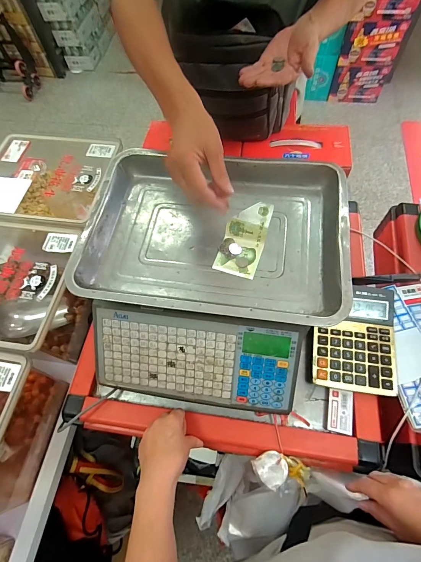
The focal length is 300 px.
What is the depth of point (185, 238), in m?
0.433
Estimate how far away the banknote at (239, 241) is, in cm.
44.1
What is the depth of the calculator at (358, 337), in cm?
53.4
